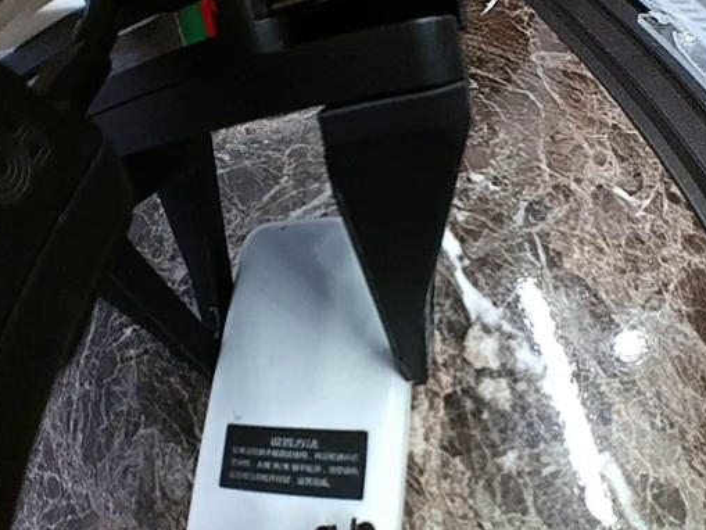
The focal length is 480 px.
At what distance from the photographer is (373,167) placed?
0.218 feet

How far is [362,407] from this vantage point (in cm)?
11.1

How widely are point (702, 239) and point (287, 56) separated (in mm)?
159

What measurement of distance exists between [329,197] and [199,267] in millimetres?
59

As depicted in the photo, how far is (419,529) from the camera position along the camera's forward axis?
11.0cm

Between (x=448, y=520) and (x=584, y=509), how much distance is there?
1.47 inches

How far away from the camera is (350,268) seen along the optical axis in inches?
5.26

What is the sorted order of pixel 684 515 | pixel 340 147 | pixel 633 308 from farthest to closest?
pixel 633 308 → pixel 684 515 → pixel 340 147

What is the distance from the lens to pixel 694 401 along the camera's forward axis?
113 millimetres

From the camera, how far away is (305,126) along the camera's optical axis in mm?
199

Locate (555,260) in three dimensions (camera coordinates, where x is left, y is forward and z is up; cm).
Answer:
(-6.6, 14.6, 0.2)

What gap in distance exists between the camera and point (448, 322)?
0.461 ft

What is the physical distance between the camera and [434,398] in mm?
129

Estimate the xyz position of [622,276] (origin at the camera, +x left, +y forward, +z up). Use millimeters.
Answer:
(-88, 139, -3)

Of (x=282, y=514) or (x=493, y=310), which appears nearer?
(x=282, y=514)

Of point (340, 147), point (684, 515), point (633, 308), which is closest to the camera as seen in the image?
point (340, 147)

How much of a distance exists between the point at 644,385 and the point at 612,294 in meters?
0.031

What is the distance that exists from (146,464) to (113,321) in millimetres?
57

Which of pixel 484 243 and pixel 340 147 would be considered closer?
pixel 340 147

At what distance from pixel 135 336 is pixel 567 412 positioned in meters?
0.143

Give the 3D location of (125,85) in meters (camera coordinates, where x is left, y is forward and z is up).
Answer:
(0.036, 0.066, 0.029)

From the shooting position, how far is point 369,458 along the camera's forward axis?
4.10 inches

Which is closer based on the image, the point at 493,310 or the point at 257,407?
the point at 257,407
